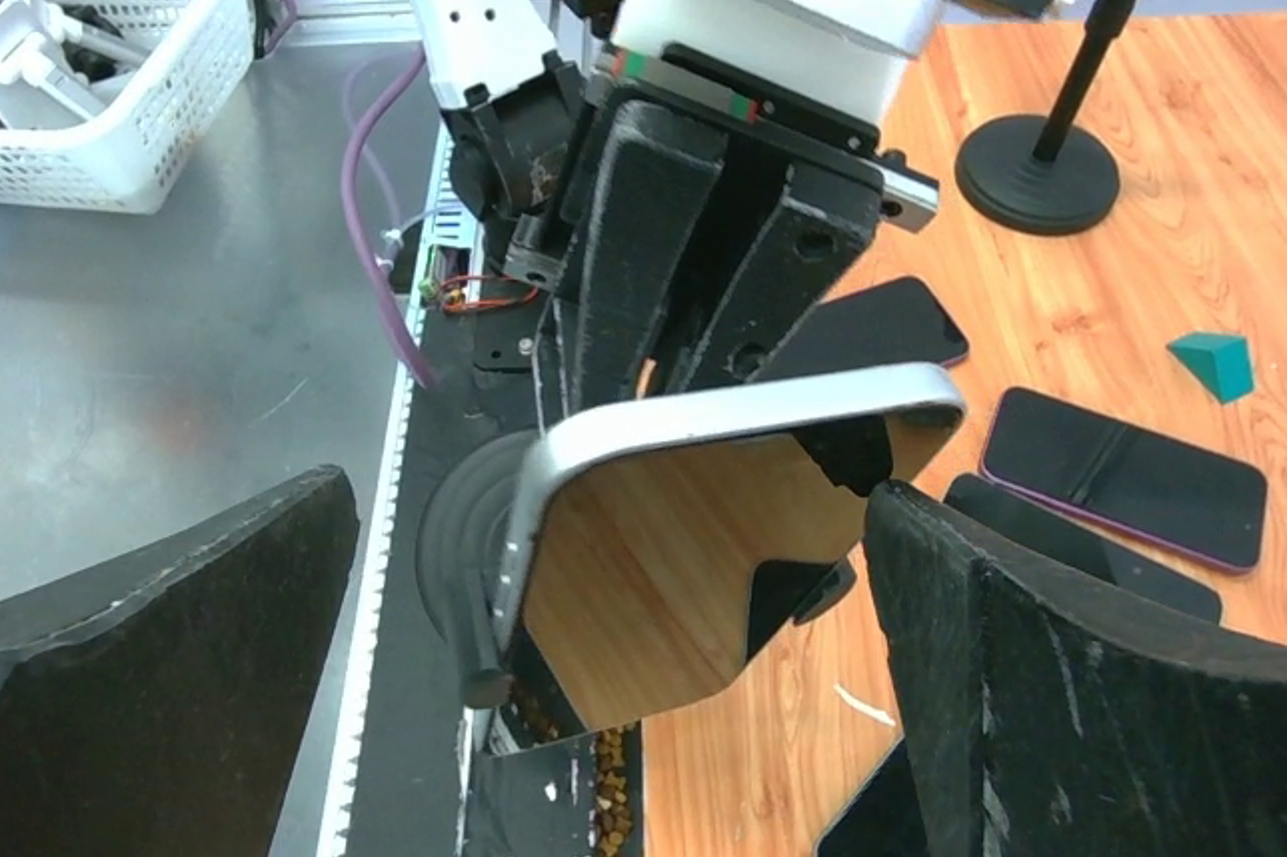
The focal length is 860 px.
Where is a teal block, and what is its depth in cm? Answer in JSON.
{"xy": [1212, 352], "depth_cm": 51.2}
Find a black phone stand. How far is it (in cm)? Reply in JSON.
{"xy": [1034, 166], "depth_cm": 60.6}
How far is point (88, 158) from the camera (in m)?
0.56
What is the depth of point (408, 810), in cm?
40.4
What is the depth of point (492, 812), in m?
0.40
